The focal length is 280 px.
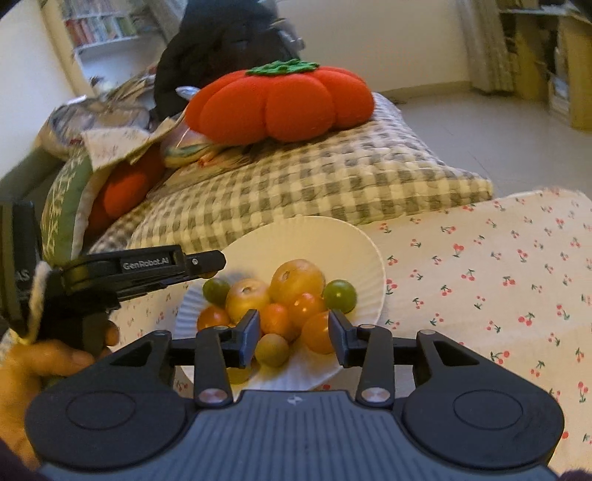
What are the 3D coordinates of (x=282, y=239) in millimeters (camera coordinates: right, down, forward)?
(-13, -14, 314)

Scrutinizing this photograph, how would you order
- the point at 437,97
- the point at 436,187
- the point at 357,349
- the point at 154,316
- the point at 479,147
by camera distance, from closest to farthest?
the point at 357,349 → the point at 436,187 → the point at 154,316 → the point at 479,147 → the point at 437,97

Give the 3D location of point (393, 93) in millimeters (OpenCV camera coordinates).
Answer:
(800, -1264, 1830)

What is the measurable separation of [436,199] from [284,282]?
0.696ft

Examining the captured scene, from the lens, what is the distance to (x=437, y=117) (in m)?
1.439

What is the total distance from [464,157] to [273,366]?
4.209 ft

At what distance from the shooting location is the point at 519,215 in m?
0.246

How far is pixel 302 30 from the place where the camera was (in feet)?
5.251

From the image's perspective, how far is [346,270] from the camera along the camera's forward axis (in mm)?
255

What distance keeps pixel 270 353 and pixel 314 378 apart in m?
0.042

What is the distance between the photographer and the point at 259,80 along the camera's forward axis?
1.330 ft

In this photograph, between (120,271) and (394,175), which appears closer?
(120,271)

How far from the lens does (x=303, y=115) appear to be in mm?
386

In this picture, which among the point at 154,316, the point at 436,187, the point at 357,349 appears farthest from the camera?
the point at 154,316

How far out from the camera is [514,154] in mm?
924

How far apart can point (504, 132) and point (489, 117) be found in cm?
23.9

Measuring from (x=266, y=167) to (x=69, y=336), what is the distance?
0.350 m

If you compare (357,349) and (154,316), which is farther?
(154,316)

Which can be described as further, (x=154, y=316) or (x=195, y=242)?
(x=195, y=242)

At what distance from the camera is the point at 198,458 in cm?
3.7

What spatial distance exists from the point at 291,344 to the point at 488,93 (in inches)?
91.81

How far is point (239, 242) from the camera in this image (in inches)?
13.04

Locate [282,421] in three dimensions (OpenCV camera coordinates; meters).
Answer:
(-0.002, 0.035, 0.049)
